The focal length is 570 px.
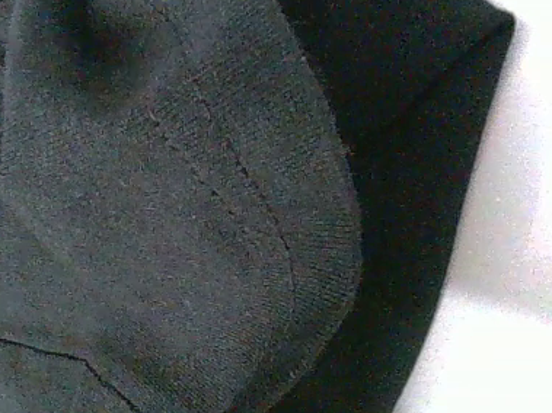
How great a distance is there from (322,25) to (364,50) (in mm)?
10

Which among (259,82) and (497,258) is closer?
(259,82)

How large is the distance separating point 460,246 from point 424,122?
0.083 ft

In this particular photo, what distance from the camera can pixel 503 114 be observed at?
11.0 centimetres

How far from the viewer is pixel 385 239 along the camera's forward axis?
0.118 meters

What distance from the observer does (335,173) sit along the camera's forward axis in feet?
0.276

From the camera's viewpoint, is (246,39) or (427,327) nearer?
(246,39)

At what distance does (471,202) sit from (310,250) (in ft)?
0.142

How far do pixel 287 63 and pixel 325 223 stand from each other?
0.024 m

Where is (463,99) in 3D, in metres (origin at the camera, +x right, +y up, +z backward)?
(0.034, 0.019, -0.110)

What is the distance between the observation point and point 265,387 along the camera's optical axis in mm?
99

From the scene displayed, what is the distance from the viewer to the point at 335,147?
84 mm

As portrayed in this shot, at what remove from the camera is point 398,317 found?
11.9cm

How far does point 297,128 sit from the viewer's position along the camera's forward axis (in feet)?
0.276

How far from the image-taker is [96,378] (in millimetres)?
136

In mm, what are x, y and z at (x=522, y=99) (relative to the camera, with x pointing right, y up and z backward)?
(43, 19, -109)

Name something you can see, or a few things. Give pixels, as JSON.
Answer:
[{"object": "t-shirt", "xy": [171, 198]}]
